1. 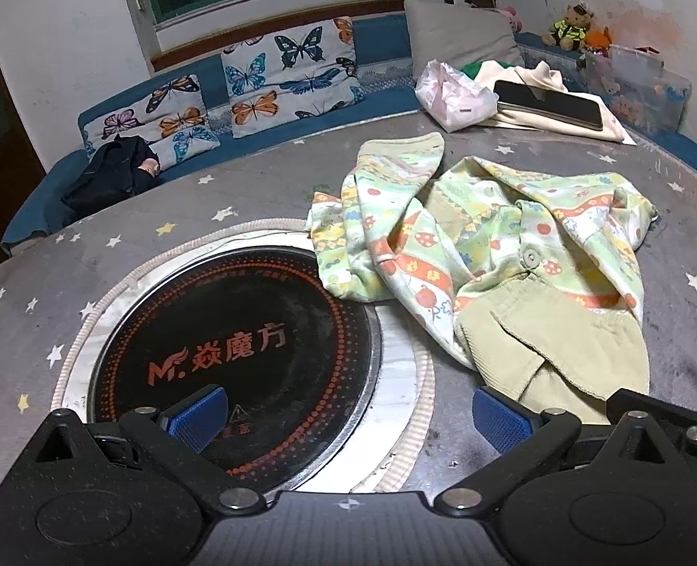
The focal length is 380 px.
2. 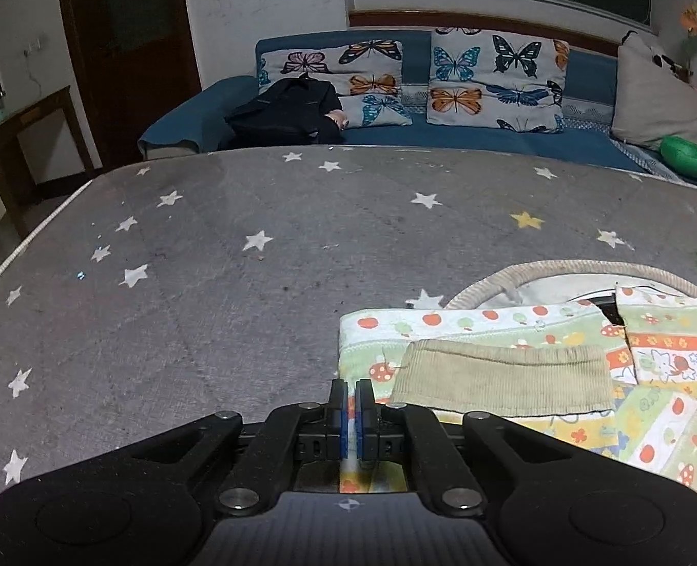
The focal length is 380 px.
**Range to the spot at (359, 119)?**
Around 135.5 centimetres.

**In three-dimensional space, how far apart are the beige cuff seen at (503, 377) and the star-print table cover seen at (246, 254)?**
Around 18.7 centimetres.

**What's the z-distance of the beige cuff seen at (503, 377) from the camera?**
Around 16.4 centimetres.

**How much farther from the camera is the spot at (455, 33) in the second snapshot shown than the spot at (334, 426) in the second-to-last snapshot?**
108.4 centimetres.

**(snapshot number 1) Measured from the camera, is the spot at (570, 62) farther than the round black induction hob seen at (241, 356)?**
Yes.

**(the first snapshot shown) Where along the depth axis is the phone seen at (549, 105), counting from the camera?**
Around 44.4 centimetres.

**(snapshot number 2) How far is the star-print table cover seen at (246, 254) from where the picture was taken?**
Around 26.4 centimetres.

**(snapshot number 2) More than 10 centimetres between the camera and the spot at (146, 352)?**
Yes.

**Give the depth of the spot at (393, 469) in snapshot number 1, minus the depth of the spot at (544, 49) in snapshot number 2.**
-106.4 centimetres.

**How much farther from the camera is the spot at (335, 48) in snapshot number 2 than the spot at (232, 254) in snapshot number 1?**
104.0 centimetres.

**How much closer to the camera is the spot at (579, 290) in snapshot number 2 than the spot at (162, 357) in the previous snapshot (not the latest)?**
5.3 centimetres.

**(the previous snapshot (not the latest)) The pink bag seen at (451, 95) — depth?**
Around 43.6 centimetres.

